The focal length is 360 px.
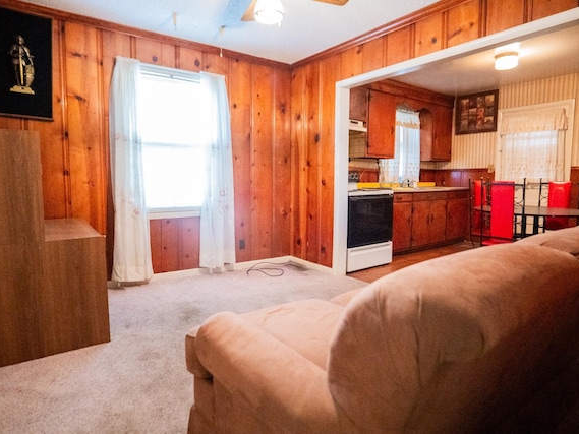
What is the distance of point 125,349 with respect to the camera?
7.04ft

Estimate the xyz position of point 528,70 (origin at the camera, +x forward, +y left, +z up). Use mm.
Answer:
(4737, -3118, 1912)

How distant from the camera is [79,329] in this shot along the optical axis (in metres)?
2.13

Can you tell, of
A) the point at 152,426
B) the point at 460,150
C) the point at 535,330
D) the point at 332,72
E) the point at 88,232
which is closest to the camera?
the point at 535,330

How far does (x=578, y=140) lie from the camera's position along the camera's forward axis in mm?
4930

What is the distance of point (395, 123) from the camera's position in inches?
204

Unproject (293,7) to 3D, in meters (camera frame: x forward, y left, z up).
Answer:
(2.86, -0.03, 1.68)

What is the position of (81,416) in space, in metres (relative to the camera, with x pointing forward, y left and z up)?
(1.53, 0.90, -0.87)

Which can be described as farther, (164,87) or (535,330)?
(164,87)

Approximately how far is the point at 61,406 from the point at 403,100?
5.20m

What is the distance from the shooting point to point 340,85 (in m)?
3.72

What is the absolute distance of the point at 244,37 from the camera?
3.46m

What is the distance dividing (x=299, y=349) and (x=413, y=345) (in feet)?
2.03

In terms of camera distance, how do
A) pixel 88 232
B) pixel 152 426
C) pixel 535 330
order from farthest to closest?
pixel 88 232 → pixel 152 426 → pixel 535 330

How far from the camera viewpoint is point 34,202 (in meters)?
1.94

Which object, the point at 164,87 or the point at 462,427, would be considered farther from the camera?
the point at 164,87

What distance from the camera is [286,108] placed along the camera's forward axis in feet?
14.3

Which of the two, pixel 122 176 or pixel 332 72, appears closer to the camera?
pixel 122 176

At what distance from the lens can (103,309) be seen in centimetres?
219

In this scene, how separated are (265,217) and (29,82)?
2.56 metres

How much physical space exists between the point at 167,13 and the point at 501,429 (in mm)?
3440

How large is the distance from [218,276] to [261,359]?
9.66 feet

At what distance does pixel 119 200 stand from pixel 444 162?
5.36 metres
